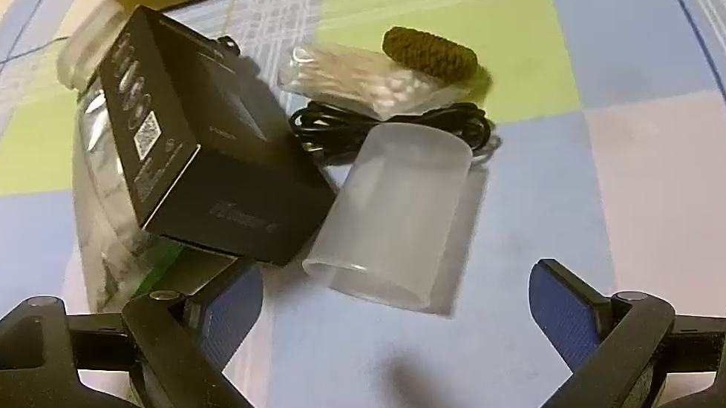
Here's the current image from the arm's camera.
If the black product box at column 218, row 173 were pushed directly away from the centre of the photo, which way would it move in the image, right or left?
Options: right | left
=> left
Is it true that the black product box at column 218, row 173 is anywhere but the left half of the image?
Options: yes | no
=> no
